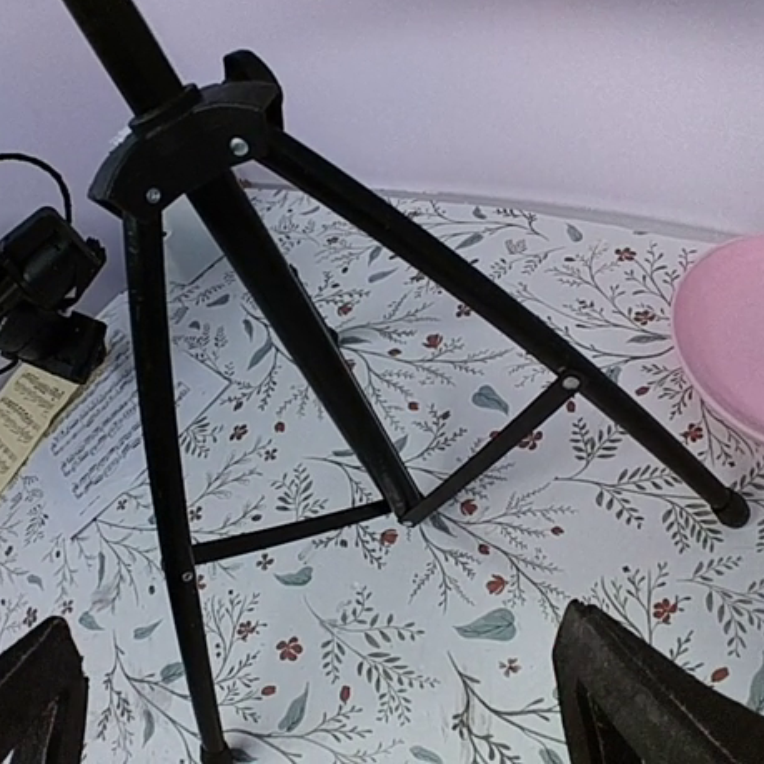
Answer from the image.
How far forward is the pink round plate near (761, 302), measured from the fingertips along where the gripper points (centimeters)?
I'd say 23.9 cm.
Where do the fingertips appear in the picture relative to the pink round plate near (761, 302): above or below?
In the picture, the fingertips are below the pink round plate near (761, 302).
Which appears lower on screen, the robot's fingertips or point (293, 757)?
Point (293, 757) is lower in the 2D image.
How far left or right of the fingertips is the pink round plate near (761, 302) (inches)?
For the pink round plate near (761, 302): 12.5 in right.
